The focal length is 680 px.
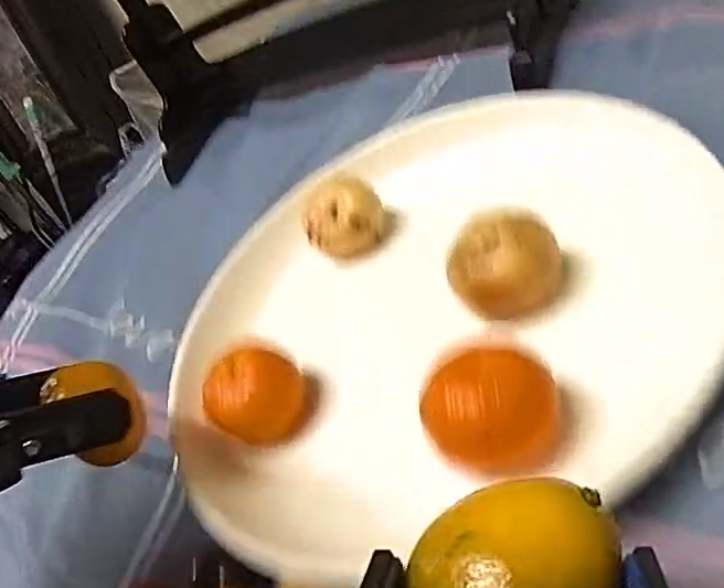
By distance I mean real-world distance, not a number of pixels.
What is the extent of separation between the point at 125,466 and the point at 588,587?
310mm

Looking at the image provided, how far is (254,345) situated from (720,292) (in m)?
0.18

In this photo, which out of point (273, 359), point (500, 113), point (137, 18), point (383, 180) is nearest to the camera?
point (273, 359)

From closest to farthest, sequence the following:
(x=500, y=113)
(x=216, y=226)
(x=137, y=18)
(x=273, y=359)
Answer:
(x=273, y=359) → (x=500, y=113) → (x=216, y=226) → (x=137, y=18)

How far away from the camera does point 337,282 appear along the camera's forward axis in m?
0.35

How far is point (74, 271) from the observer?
56.7cm

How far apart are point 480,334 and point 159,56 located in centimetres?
46.5

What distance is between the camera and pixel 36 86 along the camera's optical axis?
1.59m

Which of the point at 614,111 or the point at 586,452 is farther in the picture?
the point at 614,111

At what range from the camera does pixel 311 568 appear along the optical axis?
0.20m

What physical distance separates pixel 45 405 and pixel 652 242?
0.23 meters

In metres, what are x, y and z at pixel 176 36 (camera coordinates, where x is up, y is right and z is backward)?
(0.237, -0.179, -0.581)

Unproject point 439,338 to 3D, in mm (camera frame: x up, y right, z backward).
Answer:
(-19, 33, -287)

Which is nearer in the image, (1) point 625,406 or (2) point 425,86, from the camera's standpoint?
(1) point 625,406

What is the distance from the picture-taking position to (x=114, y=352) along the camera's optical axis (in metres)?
0.43

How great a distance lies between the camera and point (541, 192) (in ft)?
1.04

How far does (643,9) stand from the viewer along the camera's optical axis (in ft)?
1.33

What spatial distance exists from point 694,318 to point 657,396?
3.3 cm

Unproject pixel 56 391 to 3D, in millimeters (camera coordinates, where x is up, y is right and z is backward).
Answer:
(-31, -114, -231)

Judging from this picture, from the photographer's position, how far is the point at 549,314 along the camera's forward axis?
0.866 ft

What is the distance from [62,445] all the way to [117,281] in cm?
31.9

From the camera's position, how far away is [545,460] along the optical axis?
0.22 meters

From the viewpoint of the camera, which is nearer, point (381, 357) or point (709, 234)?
point (709, 234)
